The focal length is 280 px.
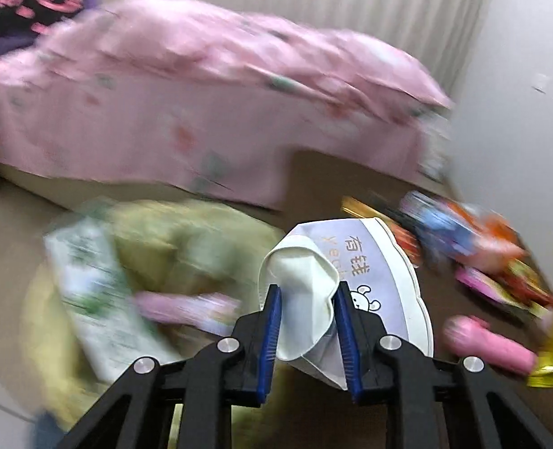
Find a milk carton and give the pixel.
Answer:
[97, 295]

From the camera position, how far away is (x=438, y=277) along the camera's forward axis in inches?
10.82

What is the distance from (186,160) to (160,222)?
13.85 inches

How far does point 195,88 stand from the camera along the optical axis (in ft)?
1.591

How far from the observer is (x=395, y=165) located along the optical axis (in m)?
0.488

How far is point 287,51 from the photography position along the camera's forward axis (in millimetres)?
449

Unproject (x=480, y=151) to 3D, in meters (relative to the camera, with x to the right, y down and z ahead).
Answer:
(1.205, -0.449, 1.281)

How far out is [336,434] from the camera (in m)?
0.137

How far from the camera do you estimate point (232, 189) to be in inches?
23.77

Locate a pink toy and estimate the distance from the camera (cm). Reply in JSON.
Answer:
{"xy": [488, 344], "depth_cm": 18.3}

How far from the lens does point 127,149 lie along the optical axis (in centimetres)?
61.1

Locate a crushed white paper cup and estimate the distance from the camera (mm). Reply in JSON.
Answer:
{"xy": [354, 273], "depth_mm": 132}

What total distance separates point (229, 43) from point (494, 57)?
5.860ft

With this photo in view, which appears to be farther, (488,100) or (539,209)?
(488,100)

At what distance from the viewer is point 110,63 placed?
482mm

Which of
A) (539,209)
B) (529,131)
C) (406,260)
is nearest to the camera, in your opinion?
(406,260)

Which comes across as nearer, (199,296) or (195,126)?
(199,296)

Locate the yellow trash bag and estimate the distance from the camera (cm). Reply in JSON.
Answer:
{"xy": [183, 246], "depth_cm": 27.8}

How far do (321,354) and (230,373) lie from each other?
0.045 m

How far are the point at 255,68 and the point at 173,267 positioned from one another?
0.377m

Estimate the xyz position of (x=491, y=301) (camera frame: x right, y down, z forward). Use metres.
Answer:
(0.256, 0.095, 0.249)
